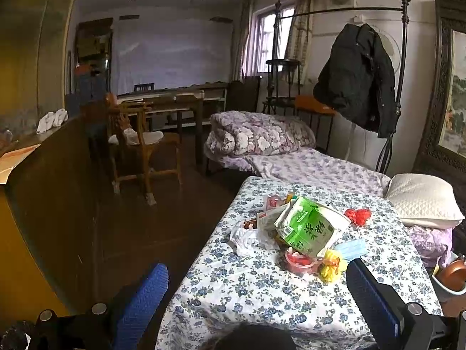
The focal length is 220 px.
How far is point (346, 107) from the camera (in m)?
1.133
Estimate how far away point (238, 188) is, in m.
1.752
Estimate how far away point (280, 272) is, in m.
0.372
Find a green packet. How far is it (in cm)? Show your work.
Pixel: (303, 227)
Endpoints: (287, 210), (327, 247)
Apparent span = √((327 - 287)² + (247 - 210)²) = 54 px
True span ≈ 8.8 cm
Depth = focal length × true span / apparent span = 220 × 8.8 / 54 = 35.9 cm
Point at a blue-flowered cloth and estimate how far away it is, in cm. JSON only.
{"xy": [225, 290], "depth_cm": 32.9}
